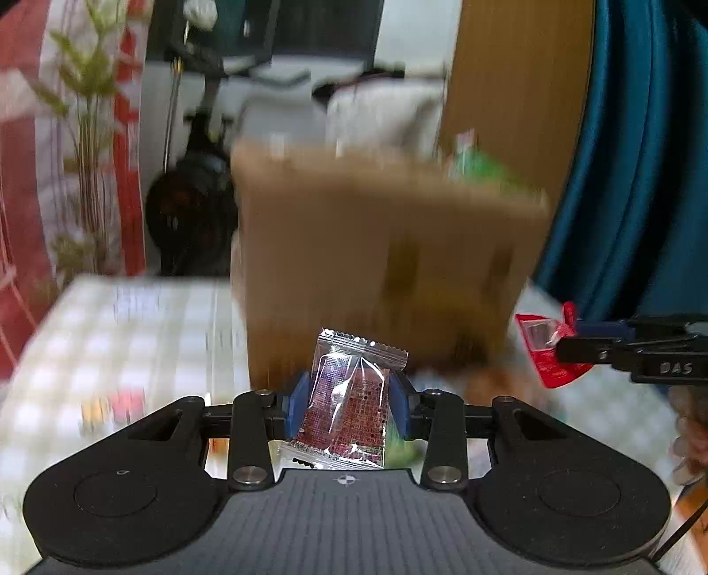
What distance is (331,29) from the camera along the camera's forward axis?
44.44 inches

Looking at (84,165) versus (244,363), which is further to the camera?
(84,165)

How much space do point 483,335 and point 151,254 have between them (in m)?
1.413

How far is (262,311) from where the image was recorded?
249 mm

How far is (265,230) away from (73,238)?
863 millimetres

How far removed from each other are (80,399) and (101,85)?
86.4 centimetres

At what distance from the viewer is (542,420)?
0.253ft

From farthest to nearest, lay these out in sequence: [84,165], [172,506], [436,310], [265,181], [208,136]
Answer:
1. [208,136]
2. [84,165]
3. [436,310]
4. [265,181]
5. [172,506]

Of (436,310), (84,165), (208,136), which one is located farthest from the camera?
(208,136)

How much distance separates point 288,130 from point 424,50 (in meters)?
0.656

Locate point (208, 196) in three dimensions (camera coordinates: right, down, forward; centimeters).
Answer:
(-53.3, -38.2, 112.8)

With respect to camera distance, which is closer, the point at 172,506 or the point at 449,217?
the point at 172,506

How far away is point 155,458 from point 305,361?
23.1cm

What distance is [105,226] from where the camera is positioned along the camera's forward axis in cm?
79.9

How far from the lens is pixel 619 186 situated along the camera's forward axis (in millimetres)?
536

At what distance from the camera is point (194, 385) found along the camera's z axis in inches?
12.46

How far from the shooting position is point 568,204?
64.6 centimetres

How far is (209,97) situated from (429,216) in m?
1.164

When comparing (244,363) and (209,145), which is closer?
(244,363)

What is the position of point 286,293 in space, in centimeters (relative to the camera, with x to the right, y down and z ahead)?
(-4.7, -0.4, 24.4)

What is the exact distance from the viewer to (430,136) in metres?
0.815

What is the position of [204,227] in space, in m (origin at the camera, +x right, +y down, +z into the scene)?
(-0.580, -0.283, 1.216)

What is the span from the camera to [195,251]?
1290 millimetres
